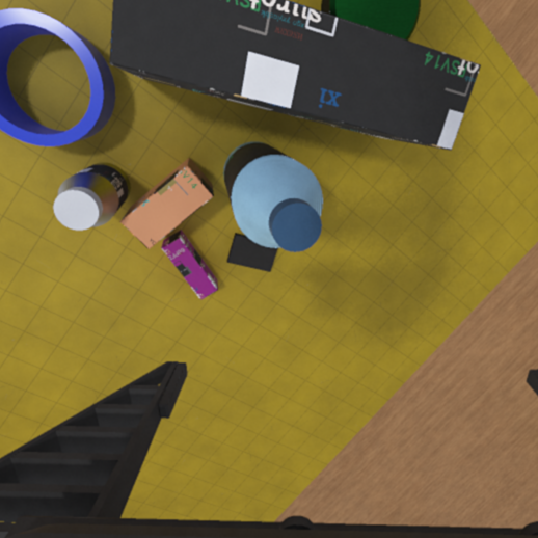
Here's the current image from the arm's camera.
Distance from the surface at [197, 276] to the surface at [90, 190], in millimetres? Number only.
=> 139
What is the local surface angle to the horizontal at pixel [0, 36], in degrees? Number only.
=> 90
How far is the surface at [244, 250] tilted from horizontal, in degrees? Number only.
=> 0
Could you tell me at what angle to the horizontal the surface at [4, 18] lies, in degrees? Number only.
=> 0
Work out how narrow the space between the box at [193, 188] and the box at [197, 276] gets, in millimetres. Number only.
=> 13
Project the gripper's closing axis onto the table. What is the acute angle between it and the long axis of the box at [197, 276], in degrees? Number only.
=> 61
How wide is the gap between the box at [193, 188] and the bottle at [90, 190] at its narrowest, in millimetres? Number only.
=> 7
